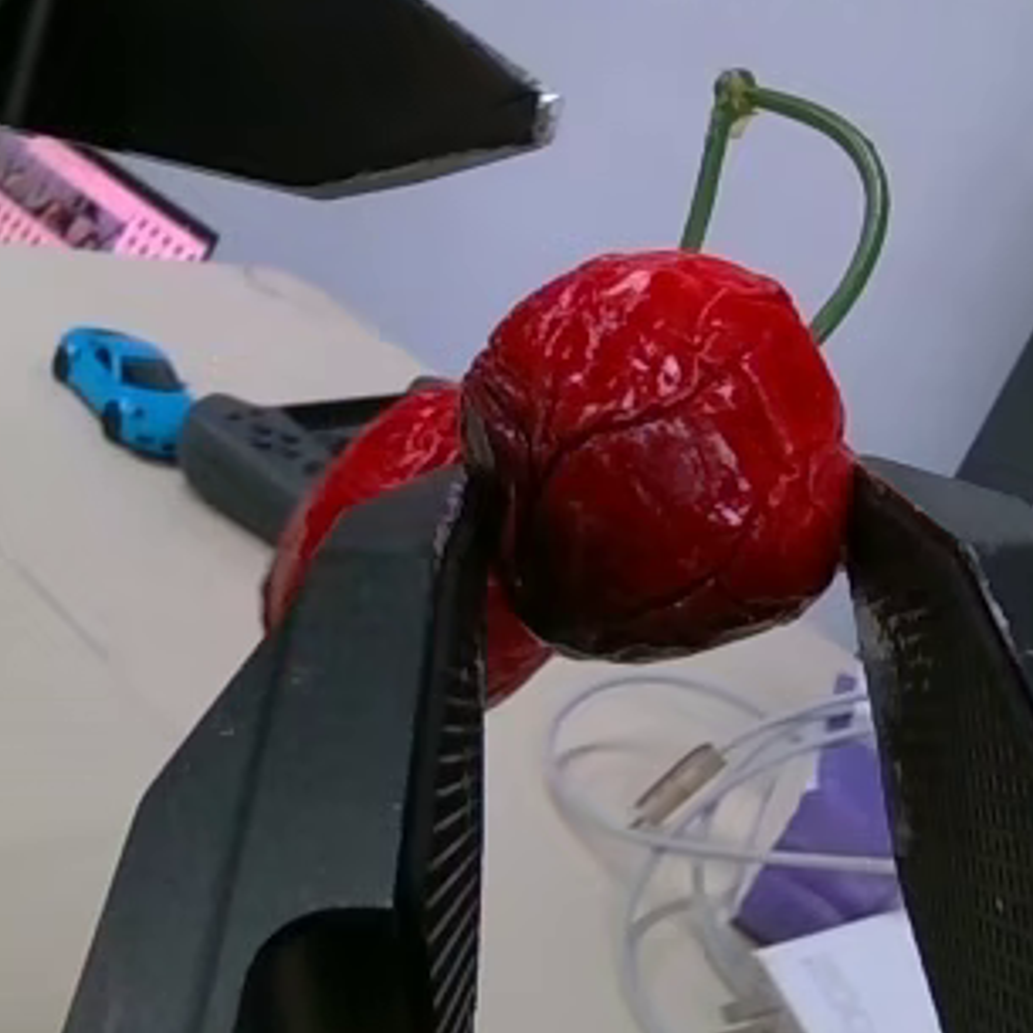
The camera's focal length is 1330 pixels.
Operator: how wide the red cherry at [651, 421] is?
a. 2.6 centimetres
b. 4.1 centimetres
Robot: a.
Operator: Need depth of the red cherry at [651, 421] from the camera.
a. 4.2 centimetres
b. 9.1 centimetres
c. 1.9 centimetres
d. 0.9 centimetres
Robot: b.
